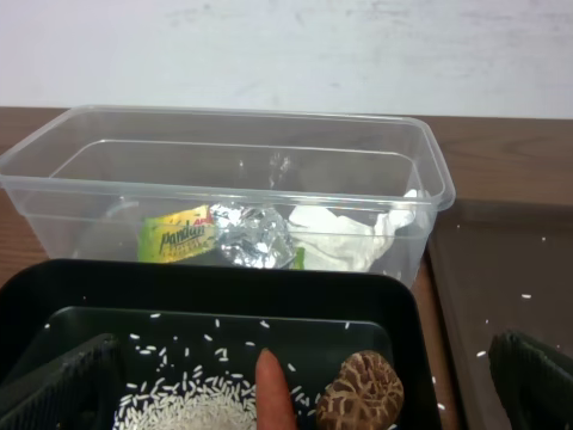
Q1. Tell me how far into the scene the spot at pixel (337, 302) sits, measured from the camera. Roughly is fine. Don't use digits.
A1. Twenty-eight centimetres.

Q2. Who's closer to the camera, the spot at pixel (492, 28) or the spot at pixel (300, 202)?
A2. The spot at pixel (300, 202).

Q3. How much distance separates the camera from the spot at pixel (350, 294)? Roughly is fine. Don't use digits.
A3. Twenty-seven centimetres.

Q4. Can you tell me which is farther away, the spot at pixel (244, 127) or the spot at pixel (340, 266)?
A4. The spot at pixel (244, 127).

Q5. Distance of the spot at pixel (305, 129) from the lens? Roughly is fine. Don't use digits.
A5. Thirty-five centimetres.

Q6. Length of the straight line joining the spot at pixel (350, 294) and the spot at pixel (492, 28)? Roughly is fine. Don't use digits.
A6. Forty-five centimetres.

